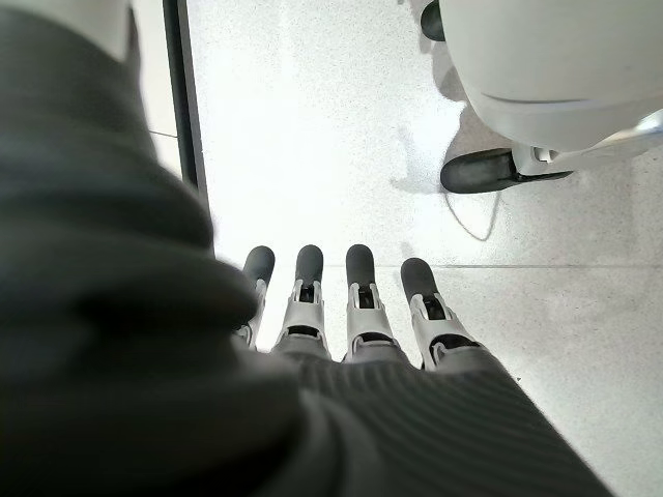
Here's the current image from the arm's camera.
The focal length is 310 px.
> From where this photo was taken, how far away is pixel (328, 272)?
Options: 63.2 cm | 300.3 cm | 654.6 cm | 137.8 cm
63.2 cm
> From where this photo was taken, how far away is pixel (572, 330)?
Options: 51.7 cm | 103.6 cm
51.7 cm
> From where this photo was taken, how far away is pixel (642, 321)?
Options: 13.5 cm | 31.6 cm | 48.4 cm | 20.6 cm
48.4 cm
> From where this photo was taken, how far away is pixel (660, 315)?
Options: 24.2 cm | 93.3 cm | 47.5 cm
47.5 cm
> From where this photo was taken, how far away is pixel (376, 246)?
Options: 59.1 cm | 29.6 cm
59.1 cm
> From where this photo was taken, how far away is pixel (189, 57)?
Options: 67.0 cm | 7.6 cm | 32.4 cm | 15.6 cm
67.0 cm
